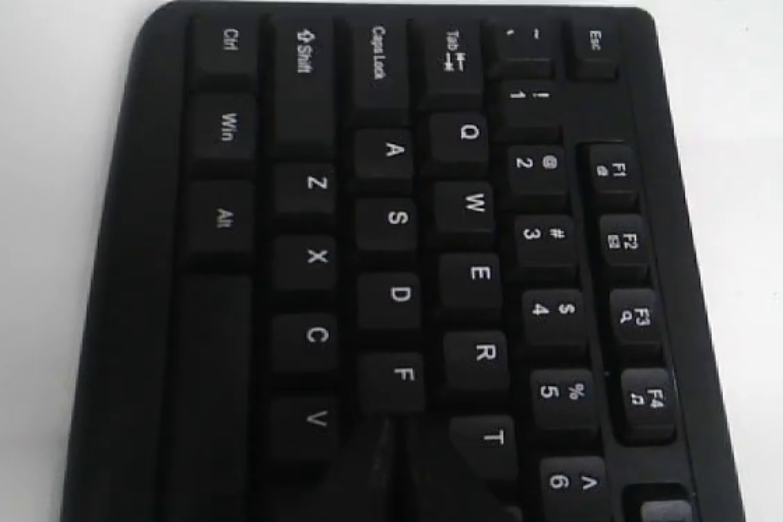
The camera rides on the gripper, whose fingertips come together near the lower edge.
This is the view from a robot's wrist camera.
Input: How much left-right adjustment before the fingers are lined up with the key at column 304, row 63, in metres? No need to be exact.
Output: 0.02 m to the left.
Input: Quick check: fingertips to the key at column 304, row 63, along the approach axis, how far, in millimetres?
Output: 84 mm.
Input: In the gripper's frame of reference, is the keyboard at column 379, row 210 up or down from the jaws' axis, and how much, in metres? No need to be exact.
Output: 0.04 m up.
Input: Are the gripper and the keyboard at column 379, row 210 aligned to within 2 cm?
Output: No.
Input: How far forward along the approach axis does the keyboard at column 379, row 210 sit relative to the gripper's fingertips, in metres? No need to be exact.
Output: 0.06 m.
